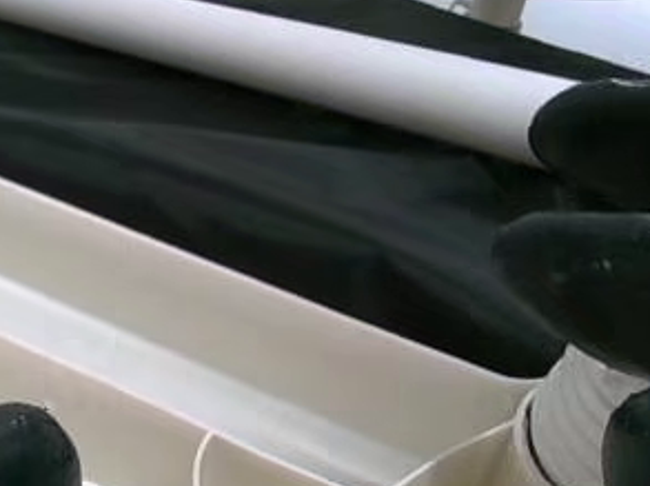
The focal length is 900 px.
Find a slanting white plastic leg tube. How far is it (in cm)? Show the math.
Location: (458, 98)
Edges: (231, 81), (246, 12)
Apparent size = sqrt((246 - 231)^2 + (81 - 12)^2) = 71 px
Real size ≈ 3.1 cm
Depth = focal length * real size / apparent size = 900 * 3.1 / 71 = 39.3 cm
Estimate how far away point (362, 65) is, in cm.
37.9
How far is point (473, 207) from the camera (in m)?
0.340
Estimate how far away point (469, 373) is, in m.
0.202
